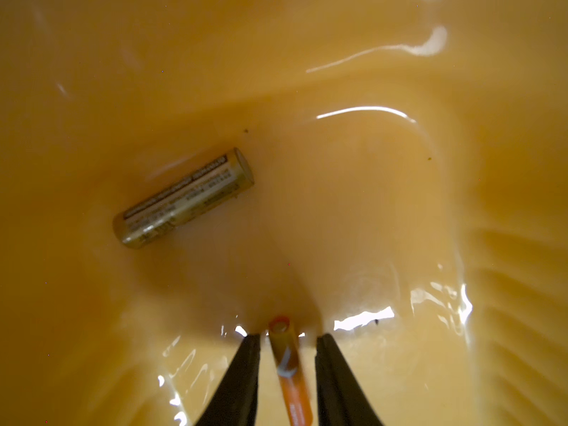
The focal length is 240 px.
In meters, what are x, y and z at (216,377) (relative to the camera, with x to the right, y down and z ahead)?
(-0.030, 0.068, 0.107)

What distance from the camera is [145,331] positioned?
9.8cm

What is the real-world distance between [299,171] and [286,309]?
2.10 inches

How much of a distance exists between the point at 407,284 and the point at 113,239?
4.50 inches

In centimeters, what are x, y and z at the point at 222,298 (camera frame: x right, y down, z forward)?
(-2.5, 3.3, 9.9)

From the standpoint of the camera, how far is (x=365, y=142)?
83 mm

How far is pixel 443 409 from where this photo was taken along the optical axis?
10.8 cm

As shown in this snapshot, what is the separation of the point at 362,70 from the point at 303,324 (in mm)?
92

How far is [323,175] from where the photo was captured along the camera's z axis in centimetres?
8.7

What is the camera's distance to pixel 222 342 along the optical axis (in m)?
0.103

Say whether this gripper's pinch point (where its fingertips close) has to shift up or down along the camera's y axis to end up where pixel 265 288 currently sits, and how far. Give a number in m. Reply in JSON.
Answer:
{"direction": "up", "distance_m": 0.020}

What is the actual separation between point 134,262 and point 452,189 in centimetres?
12.2

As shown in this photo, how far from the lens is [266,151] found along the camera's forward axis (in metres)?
0.085

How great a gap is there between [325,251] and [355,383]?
41 millimetres

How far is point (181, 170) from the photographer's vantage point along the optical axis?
87 millimetres

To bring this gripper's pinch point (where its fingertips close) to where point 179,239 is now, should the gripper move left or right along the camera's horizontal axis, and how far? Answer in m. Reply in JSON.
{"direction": "left", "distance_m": 0.043}

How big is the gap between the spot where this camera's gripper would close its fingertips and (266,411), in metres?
0.038

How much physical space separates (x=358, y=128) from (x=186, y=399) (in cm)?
12.9

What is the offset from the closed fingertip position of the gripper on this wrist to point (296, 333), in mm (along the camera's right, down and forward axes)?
(3, -1, 6)

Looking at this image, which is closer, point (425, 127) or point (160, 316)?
point (425, 127)

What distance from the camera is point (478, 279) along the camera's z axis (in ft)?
0.297

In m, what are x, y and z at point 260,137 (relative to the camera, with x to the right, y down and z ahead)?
(-0.008, -0.025, 0.084)

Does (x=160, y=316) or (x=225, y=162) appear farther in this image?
(x=160, y=316)

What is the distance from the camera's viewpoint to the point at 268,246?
0.094 meters
